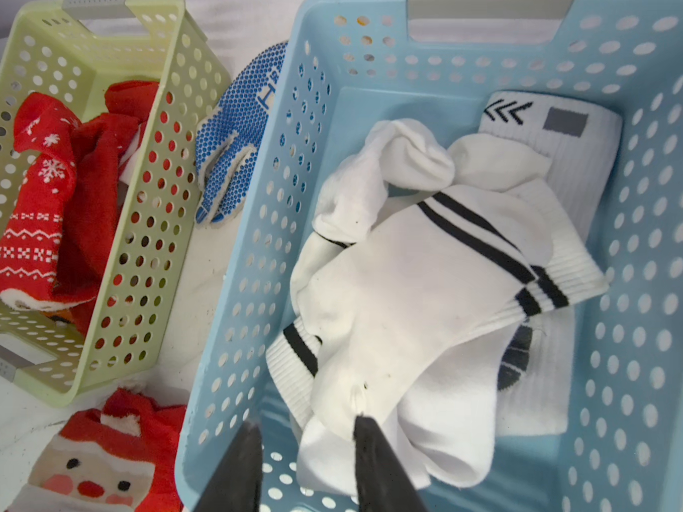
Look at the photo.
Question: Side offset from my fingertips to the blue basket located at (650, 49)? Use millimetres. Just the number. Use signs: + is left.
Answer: -177

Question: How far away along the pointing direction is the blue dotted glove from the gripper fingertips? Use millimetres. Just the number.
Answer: 253

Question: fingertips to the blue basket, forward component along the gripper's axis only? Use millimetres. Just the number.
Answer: 137

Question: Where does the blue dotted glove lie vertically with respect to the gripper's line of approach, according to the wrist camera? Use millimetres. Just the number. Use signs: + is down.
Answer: -37

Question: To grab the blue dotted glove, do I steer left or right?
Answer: left

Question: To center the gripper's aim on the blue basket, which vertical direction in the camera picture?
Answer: up

